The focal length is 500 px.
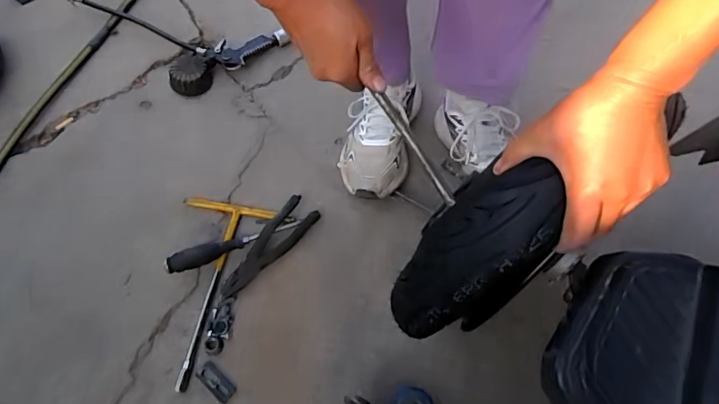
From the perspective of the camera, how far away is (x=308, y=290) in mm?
720

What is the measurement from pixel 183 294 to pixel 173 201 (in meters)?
0.162

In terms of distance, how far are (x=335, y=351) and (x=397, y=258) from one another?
0.535 ft

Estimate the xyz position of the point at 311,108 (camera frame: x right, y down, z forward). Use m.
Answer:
(-0.086, -0.164, 0.877)

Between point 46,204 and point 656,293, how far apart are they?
0.850m

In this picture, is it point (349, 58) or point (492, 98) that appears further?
point (492, 98)

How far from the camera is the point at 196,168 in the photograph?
825 millimetres

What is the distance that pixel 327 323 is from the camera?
701 mm

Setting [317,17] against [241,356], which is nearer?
[317,17]

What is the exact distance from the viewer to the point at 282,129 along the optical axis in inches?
33.99

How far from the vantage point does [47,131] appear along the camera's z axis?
863 mm

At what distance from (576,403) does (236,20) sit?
868 mm

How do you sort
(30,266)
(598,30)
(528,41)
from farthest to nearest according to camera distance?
(598,30) → (30,266) → (528,41)

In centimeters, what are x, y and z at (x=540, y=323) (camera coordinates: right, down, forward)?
(23.8, 16.0, 66.1)

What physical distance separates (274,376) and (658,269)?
47.6 centimetres

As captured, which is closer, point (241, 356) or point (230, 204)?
point (241, 356)

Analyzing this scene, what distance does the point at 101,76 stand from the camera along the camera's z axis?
92.5 cm

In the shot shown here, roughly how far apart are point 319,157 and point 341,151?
38mm

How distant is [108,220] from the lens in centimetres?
79.1

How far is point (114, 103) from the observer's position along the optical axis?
88.8cm

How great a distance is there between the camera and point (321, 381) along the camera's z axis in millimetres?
664

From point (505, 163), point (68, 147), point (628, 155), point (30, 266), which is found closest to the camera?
point (628, 155)

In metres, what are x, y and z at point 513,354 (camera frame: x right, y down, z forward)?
(0.203, 0.202, 0.660)
